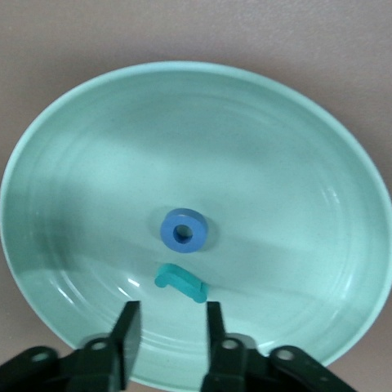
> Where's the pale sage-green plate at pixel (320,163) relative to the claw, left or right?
Right.
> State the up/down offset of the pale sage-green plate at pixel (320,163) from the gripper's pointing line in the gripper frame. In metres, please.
The pale sage-green plate at pixel (320,163) is 0.080 metres up.
